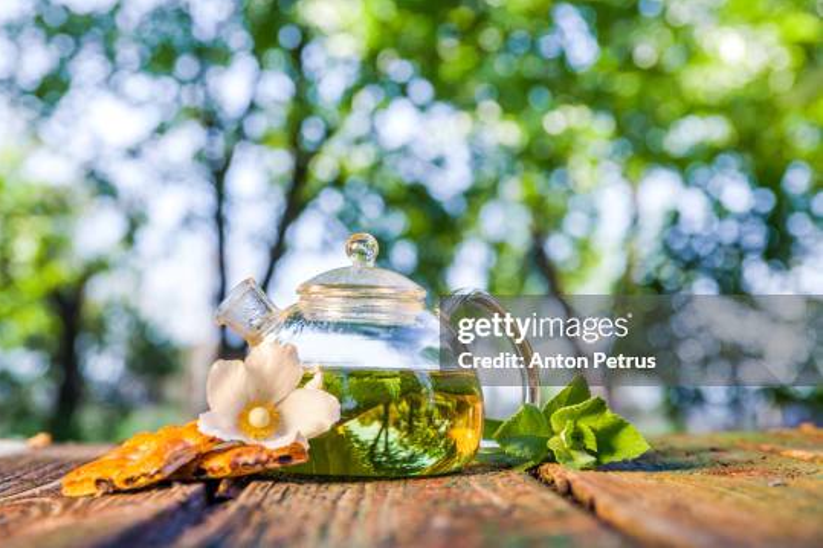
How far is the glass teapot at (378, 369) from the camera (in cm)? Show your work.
Edge pixels: (218, 323), (516, 323)
Actual size ≈ 12.6 cm
Apparent size = 516 - 218 = 298 px
Focal length ≈ 1540 px
Distance from the camera = focal length × actual size / apparent size = 1540 × 12.6 / 298 = 65.1 cm
